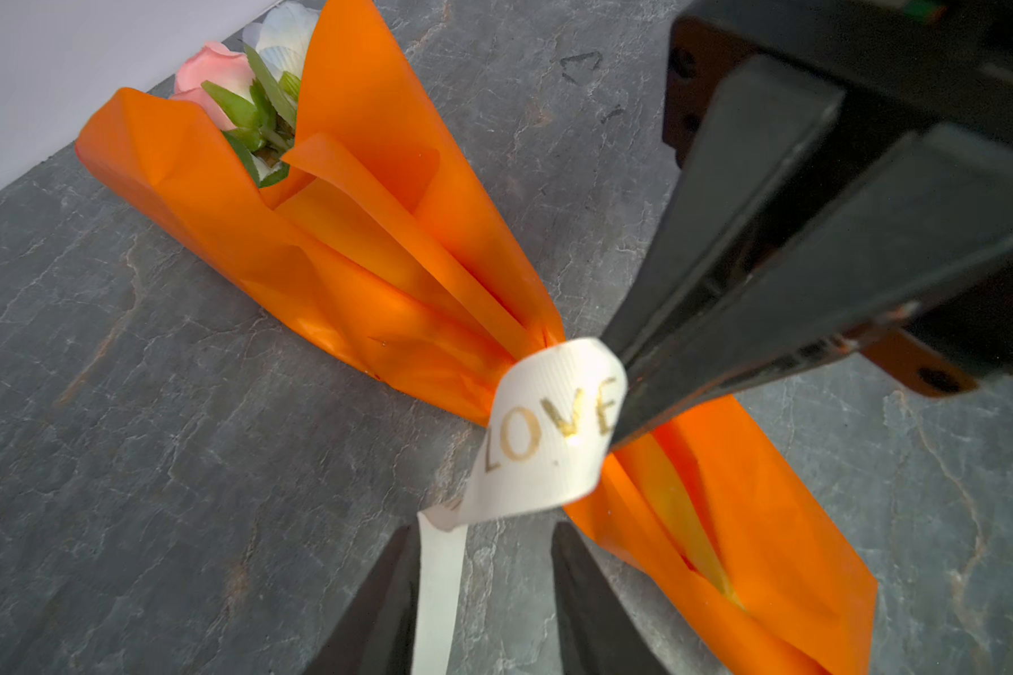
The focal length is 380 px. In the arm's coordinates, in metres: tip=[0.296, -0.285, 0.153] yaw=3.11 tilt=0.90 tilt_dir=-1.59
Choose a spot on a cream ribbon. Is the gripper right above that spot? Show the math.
Cream ribbon: at (550, 431)
Going straight down, the gripper lands at: (479, 534)
Offset right in the image ≈ 0.015 m
Offset up in the image ≈ 0.019 m
Image right, in the arm's axes = (cos(yaw), sin(yaw)) = (cos(3.11), sin(3.11)) = (-1.000, 0.032)
Image up, in the arm's axes = (-sin(yaw), cos(yaw)) = (-0.032, -1.000)
Move = offset right · image right + offset up · image up = 0.015 · (-1.000, 0.032) + 0.019 · (-0.032, -1.000) = (-0.016, -0.019) m
Target = tip + move = (0.296, -0.285) + (-0.016, -0.019) = (0.280, -0.304) m
Distance to move = √((-0.016)² + (-0.019)²) = 0.025 m
Lined up (within 0.02 m)? 0.025 ≥ 0.02, so no
